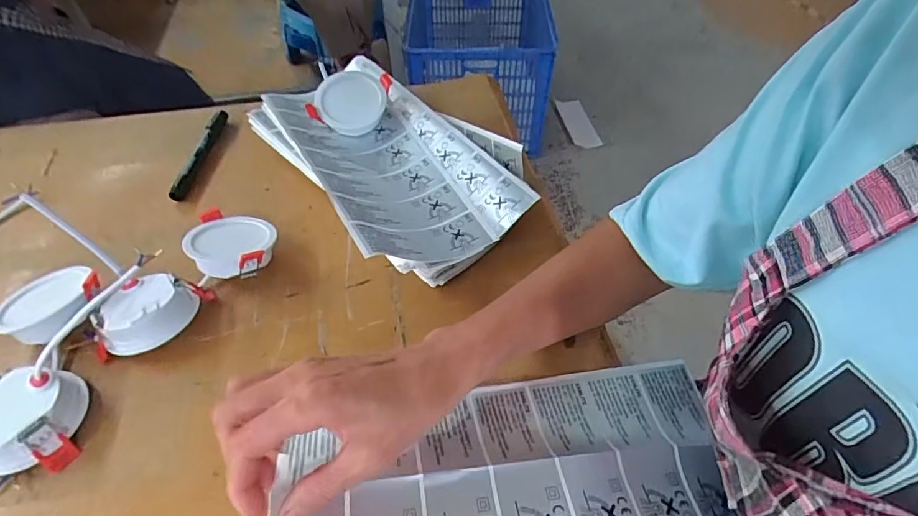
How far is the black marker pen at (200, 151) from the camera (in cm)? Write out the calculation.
Edges: (223, 110), (173, 201)
Actual span parallel to the image plane ≈ 11.3 cm
Span in the image = sqrt((223 - 173)^2 + (201 - 110)^2) = 104 px
Focal length ≈ 480 px
Distance = focal length * actual span / span in the image = 480 * 11.3 / 104 = 52.2 cm
